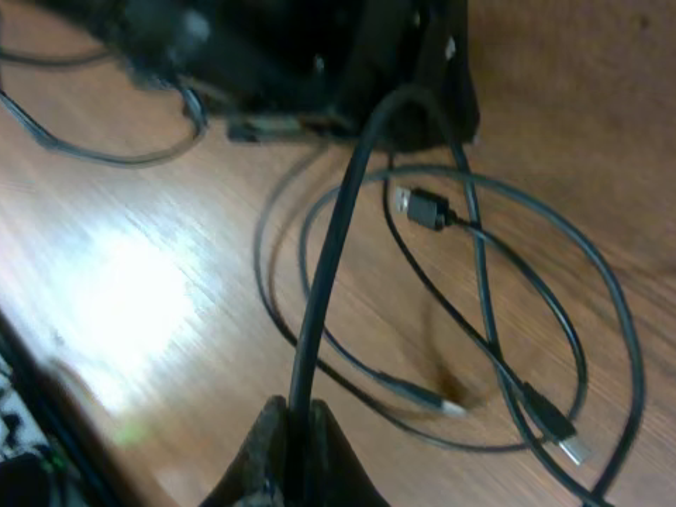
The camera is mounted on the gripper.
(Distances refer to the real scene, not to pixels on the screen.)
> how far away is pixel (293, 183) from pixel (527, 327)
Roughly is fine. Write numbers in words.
One hundred sixty-three millimetres.
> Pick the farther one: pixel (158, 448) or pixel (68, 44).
Pixel (68, 44).
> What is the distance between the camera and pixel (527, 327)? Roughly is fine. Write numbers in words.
Two hundred forty-four millimetres.
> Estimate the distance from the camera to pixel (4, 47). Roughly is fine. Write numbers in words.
Four hundred forty-two millimetres.
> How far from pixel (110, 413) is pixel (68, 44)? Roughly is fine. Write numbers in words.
Three hundred thirty-three millimetres.
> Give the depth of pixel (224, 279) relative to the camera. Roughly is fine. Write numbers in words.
Three hundred twenty millimetres.
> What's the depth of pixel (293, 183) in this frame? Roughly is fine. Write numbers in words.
Three hundred one millimetres.
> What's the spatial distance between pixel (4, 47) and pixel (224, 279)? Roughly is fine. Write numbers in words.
Three hundred seventy-two millimetres.
